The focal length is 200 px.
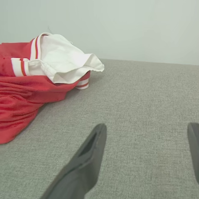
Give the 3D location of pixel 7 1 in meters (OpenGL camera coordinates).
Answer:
(-0.252, 0.275, -0.648)

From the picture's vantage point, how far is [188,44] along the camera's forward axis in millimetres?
561

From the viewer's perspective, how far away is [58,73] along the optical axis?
284 millimetres

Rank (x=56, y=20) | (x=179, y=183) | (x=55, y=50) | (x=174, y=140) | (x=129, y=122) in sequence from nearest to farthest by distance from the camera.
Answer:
1. (x=179, y=183)
2. (x=174, y=140)
3. (x=129, y=122)
4. (x=55, y=50)
5. (x=56, y=20)

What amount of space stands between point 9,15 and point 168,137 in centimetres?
62.8

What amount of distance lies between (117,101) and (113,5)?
15.08 inches

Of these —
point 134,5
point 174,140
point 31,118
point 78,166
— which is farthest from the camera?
point 134,5

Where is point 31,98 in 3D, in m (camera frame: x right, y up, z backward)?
(-0.086, 0.000, -0.282)

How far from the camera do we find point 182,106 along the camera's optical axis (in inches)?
10.33

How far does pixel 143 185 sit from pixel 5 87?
0.198 m

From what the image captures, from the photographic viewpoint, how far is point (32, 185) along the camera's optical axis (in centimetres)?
19.8

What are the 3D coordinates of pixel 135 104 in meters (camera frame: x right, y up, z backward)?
(0.051, -0.007, -0.280)

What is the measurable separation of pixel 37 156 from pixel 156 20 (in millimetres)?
493

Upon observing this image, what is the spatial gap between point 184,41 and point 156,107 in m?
0.384

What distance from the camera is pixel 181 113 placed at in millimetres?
251

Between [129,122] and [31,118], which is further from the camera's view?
[31,118]

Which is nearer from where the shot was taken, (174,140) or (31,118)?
(174,140)

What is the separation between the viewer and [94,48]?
643mm

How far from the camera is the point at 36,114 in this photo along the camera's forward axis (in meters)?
0.290

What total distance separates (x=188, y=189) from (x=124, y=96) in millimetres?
169

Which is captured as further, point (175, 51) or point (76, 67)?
point (175, 51)

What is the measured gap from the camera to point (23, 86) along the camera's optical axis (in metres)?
0.268

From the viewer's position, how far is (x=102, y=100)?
0.300 metres
